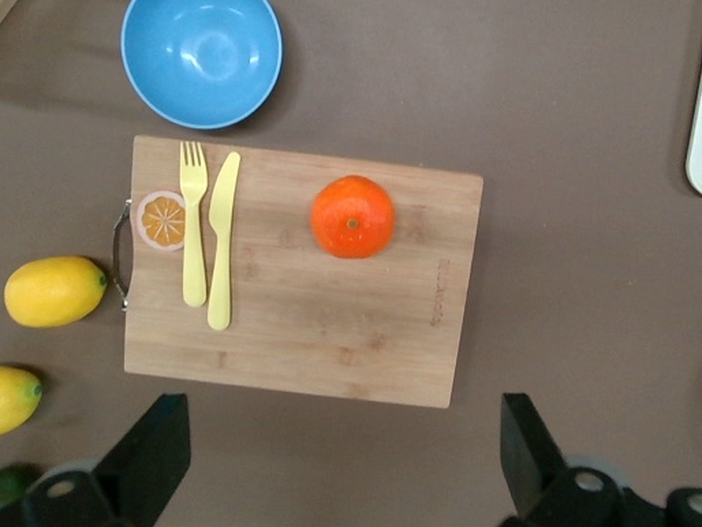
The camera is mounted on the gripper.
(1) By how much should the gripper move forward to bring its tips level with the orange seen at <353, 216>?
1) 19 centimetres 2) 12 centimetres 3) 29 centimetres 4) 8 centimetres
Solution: 3
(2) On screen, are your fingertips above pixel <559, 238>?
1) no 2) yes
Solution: 1
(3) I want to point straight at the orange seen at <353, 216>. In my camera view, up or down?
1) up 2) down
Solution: 1
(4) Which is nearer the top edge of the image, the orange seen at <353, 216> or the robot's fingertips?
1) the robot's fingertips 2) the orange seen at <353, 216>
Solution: 2
